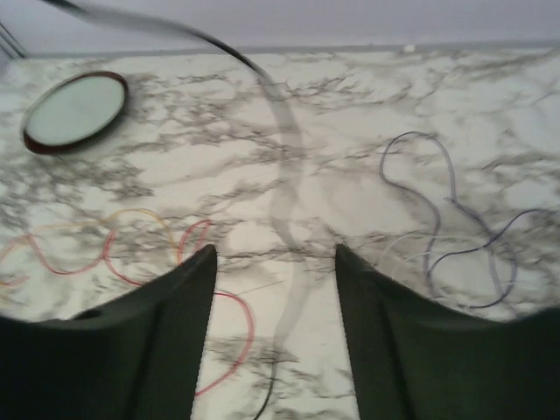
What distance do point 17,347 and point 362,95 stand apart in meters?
0.534

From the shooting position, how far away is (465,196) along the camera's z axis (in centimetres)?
40.1

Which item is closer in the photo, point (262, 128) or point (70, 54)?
point (262, 128)

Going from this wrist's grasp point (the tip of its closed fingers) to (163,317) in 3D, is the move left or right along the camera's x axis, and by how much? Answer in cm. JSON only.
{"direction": "left", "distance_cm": 2.6}

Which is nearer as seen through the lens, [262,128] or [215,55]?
[262,128]

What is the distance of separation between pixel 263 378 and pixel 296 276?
0.112 metres

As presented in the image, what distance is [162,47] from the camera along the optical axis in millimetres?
708

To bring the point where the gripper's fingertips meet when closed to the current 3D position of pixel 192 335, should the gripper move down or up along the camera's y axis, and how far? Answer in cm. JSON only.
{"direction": "down", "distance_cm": 2.5}

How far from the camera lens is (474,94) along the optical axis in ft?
1.561

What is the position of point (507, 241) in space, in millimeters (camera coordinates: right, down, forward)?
(242, 31, 364)

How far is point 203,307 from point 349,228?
11.60 inches

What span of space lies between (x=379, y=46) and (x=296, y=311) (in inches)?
18.08

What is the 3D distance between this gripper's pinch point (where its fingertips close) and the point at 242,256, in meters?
0.275

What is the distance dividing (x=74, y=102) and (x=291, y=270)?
0.519 meters

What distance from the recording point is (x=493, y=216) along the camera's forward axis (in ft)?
1.251

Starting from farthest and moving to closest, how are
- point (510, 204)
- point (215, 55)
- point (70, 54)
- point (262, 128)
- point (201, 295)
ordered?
point (70, 54), point (215, 55), point (262, 128), point (510, 204), point (201, 295)

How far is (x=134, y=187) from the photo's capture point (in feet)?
1.682

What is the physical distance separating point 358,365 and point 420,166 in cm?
36.3

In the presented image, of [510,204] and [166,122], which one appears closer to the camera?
[510,204]

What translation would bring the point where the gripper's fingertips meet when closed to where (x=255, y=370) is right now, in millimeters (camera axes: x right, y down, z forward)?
(-22, 144, 200)

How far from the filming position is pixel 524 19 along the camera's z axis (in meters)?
0.506

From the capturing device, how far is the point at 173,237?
0.453 m

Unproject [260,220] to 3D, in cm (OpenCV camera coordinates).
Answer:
(-2.7, 1.1, 43.9)

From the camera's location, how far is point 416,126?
1.534 ft

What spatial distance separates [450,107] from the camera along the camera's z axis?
47.3 centimetres

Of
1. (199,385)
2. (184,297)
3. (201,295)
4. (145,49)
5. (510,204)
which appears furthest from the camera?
(145,49)

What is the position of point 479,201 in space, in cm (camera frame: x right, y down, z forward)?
(22.8, -1.2, 39.4)
